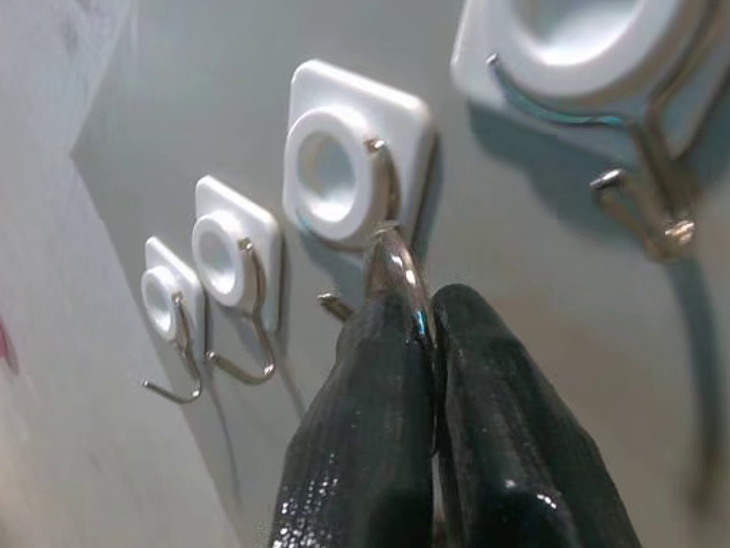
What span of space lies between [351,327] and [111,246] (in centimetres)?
21.4

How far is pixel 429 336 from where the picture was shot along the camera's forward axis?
0.279 ft

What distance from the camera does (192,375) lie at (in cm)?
23.2

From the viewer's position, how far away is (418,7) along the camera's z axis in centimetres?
10.4

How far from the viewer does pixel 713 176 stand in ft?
0.251

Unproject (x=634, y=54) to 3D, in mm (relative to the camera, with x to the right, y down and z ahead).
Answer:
(36, -29, 72)

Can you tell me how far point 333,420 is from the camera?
0.064 m

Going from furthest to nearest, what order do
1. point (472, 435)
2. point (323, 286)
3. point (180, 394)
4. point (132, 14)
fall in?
point (180, 394) → point (132, 14) → point (323, 286) → point (472, 435)

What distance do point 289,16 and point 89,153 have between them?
160 mm

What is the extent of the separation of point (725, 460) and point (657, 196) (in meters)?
0.046

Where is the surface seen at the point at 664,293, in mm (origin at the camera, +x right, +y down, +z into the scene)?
(48, 3, 86)

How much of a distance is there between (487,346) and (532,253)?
32mm

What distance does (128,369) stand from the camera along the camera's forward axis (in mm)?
299

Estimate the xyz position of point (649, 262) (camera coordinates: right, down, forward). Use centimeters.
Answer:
(4.6, -0.2, 8.6)

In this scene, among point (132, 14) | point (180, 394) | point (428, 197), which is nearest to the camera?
point (428, 197)

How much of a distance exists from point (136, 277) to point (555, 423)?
22.5cm

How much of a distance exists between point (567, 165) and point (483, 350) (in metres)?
0.038

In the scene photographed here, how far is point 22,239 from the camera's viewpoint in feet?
1.274

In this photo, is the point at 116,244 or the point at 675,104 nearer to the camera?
the point at 675,104

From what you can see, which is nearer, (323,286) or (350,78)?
(350,78)

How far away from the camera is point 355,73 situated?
0.394 ft

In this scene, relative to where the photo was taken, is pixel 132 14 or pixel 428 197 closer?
pixel 428 197

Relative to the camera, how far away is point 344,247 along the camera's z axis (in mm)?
135
